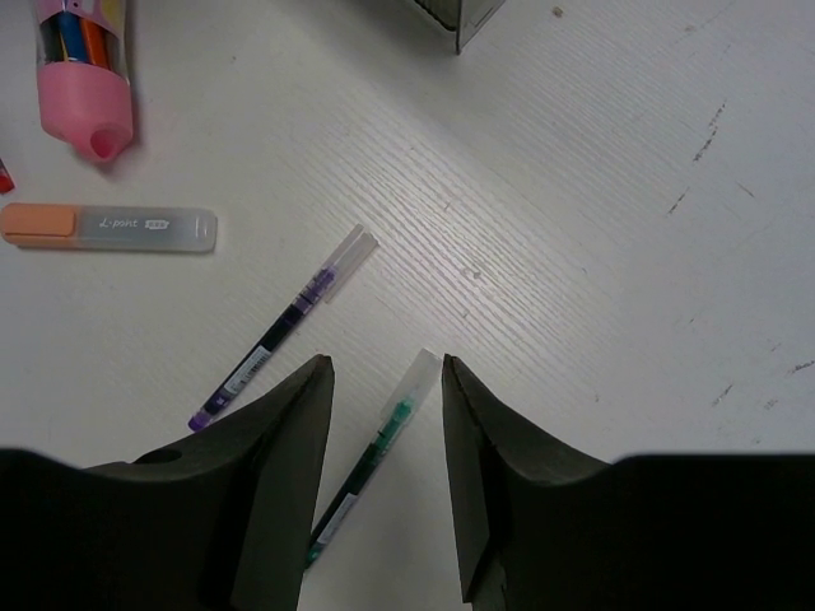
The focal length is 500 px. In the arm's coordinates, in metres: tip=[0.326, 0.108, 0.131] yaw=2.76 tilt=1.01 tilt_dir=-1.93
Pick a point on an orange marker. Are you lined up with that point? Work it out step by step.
Orange marker: pixel (92, 32)
Spot straight below the gripper: (405, 370)
Error right in the picture: about -0.160 m
Error up in the picture: about 0.170 m
Picture right, in the arm's axes = (cos(yaw), sin(yaw)) = (cos(2.76), sin(2.76)) = (-0.928, 0.372)
Picture up, in the arm's axes = (-sin(yaw), cos(yaw)) = (-0.372, -0.928)
Move = error right * picture right + error up * picture up = -0.160 * (-0.928, 0.372) + 0.170 * (-0.372, -0.928) = (0.085, -0.217) m
Goal = tip + move = (0.326, 0.108) + (0.085, -0.217) = (0.411, -0.109) m
Distance to move = sqrt(0.085^2 + (-0.217)^2) = 0.233 m
Lined up (within 0.02 m)? 0.233 >= 0.02, so no
